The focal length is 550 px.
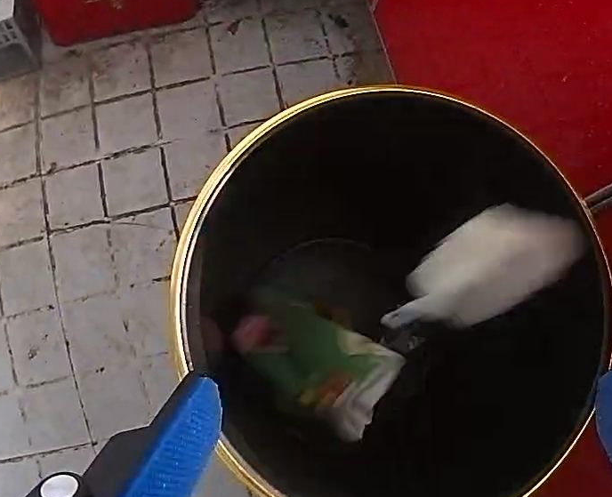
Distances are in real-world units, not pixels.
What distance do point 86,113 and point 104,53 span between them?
0.367ft

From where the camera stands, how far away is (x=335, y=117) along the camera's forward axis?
308 millimetres

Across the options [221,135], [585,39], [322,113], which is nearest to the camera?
[322,113]

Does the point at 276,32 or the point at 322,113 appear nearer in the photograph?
the point at 322,113

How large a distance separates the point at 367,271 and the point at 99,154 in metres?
0.53

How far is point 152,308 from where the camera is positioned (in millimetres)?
755

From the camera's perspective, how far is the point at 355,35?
2.899 ft

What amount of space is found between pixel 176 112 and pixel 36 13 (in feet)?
1.00

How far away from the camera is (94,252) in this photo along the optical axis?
0.76 m

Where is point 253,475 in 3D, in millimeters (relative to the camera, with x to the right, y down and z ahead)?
(-27, 105, 238)

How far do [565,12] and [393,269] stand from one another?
25.6 centimetres

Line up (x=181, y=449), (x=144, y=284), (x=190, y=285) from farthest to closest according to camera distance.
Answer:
(x=144, y=284), (x=190, y=285), (x=181, y=449)

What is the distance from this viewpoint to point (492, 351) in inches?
15.81

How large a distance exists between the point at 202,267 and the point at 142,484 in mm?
209

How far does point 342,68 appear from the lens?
868mm

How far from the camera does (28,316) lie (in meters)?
0.73

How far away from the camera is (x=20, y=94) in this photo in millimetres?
803

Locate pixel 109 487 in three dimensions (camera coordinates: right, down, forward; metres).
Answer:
(-0.033, 0.038, 0.078)

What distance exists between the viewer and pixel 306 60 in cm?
86.6

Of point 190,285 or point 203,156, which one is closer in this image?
point 190,285

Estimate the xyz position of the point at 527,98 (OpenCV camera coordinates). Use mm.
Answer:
(188, -131, 432)

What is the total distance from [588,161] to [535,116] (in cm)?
7.4

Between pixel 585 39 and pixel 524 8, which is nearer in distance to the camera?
pixel 585 39
